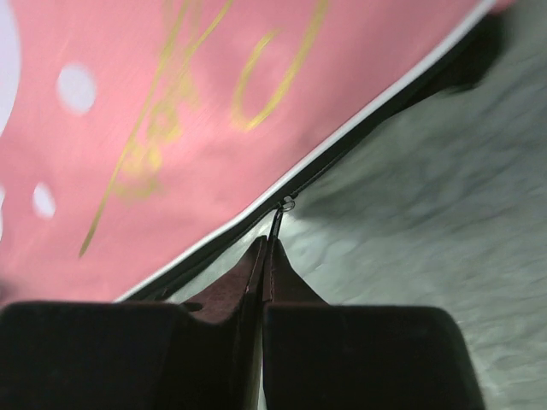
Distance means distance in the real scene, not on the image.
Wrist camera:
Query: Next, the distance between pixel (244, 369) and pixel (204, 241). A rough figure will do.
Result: About 0.12 meters.
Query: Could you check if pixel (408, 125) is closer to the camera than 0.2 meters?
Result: Yes.
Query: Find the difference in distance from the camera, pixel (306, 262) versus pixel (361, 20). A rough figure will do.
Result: The gap is 0.05 meters.
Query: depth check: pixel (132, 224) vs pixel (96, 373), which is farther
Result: Pixel (132, 224), I'd say.
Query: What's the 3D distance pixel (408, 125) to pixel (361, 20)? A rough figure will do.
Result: I'd say 0.04 meters.
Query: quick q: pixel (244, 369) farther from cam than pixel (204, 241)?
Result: No.
